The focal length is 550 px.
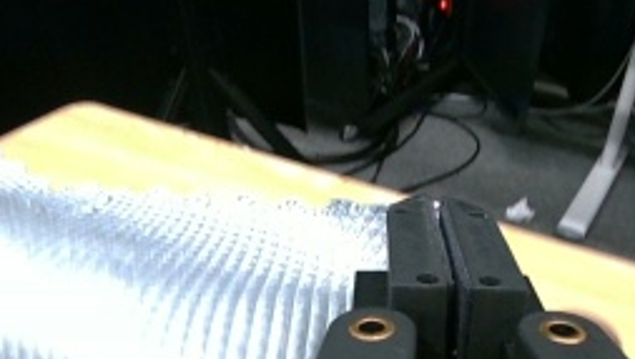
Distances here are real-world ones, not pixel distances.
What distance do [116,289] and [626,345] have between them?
0.297 meters

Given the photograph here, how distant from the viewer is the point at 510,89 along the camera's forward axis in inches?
59.12

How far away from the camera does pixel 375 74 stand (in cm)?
161.5

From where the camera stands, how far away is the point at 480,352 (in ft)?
0.243

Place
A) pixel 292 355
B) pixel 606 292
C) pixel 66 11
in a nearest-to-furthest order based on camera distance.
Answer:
pixel 292 355 < pixel 606 292 < pixel 66 11

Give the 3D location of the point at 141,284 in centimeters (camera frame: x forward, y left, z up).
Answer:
(10.5, 3.2, -2.0)

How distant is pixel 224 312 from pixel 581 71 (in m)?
1.870

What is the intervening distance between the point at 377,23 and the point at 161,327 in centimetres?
160.3

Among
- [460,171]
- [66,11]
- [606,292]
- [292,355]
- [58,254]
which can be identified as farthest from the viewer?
[460,171]

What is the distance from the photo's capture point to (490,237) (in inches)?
3.50

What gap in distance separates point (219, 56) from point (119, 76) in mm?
251

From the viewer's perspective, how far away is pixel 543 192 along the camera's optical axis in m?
1.421

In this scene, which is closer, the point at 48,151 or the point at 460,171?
the point at 48,151

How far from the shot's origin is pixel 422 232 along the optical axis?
93 millimetres

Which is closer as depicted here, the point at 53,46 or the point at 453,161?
the point at 53,46

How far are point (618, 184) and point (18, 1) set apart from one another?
1.494 m

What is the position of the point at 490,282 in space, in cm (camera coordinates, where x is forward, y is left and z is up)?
(7.6, -2.5, -1.5)

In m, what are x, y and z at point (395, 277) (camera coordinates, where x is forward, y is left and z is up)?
(0.078, -0.011, -0.014)

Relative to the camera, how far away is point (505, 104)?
153.3 centimetres

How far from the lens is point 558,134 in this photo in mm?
1656

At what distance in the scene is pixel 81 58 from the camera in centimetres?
138.4

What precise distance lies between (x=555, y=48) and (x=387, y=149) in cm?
66.5

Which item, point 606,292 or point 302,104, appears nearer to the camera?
point 606,292
